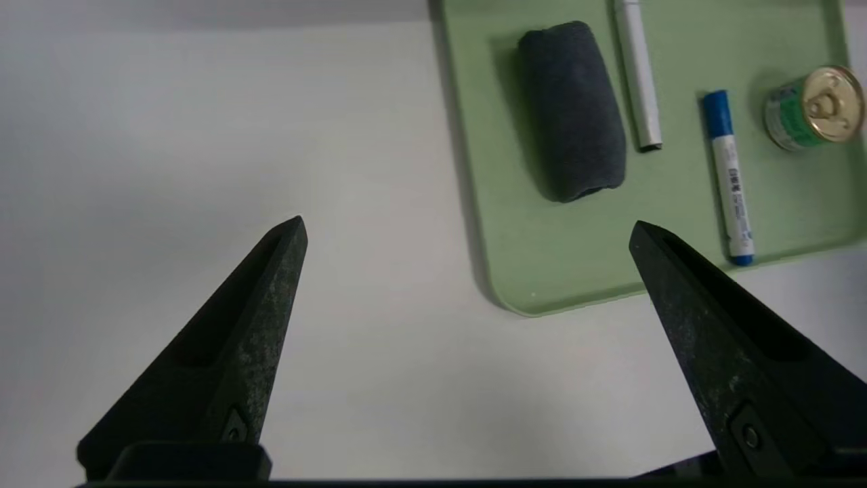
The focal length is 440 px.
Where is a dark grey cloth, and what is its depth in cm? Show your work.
Location: (567, 82)
Edge pixels: (555, 27), (594, 191)
Size in the image = sqrt((594 - 555)^2 + (191 - 27)^2) = 169 px
Actual size ≈ 11.7 cm
Distance from the camera = focal length * actual size / size in the image = 440 * 11.7 / 169 = 30.5 cm
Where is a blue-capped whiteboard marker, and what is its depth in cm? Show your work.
Location: (742, 249)
Edge pixels: (713, 92), (744, 265)
Size in the image = sqrt((744 - 713)^2 + (265 - 92)^2) = 176 px
Actual size ≈ 14.6 cm
Distance from the camera = focal length * actual size / size in the image = 440 * 14.6 / 176 = 36.5 cm
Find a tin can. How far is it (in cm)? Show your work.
Location: (814, 107)
Edge pixels: (808, 75), (820, 143)
Size in the image = sqrt((820 - 808)^2 + (143 - 75)^2) = 69 px
Actual size ≈ 5.7 cm
Distance from the camera = focal length * actual size / size in the image = 440 * 5.7 / 69 = 36.3 cm
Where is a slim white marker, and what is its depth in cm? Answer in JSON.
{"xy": [637, 49], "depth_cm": 34.2}
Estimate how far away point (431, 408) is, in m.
0.303
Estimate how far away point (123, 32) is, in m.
0.270
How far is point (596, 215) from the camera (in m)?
0.341
